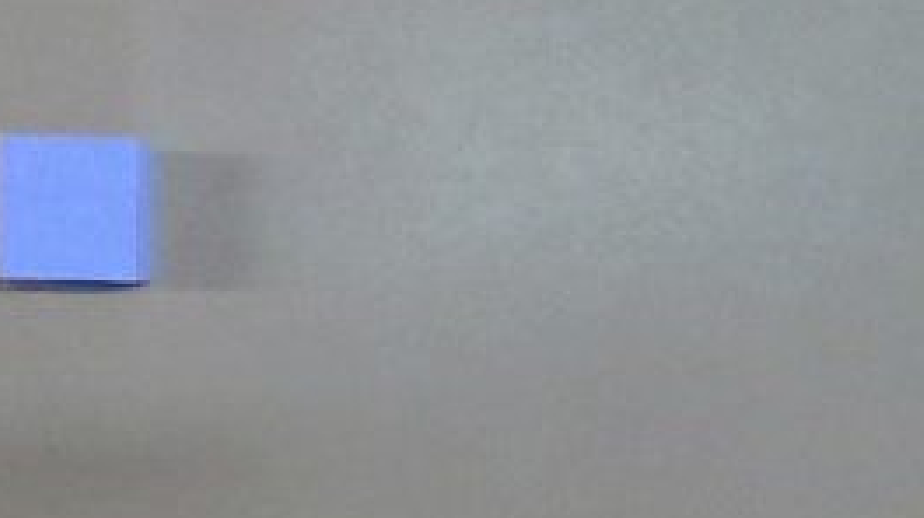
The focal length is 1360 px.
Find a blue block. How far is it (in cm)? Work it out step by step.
Position in the image: (71, 187)
Edge pixels: (75, 138), (75, 281)
Apparent size = 281 − 138 = 143 px
Physical size ≈ 5.9 cm
Depth = focal length × physical size ÷ apparent size = 1360 × 5.9 ÷ 143 = 56.1 cm
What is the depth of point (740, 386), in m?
0.62
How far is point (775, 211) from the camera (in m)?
0.61
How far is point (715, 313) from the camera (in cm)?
62.0
